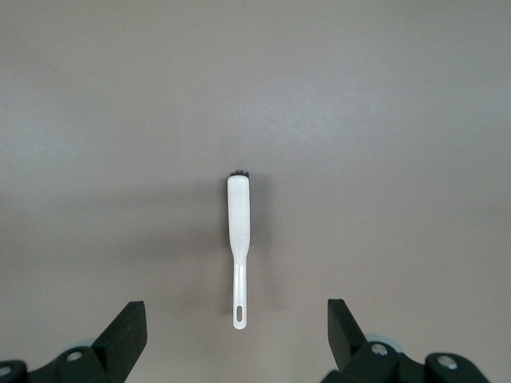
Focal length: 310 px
> How much farther forward along the gripper's axis is the brush at [238, 240] than the fingertips?
16.0 inches along the approach axis.
> aligned with the brush at [238, 240] within 2 inches? Write 1 for yes and 0 for no.
0
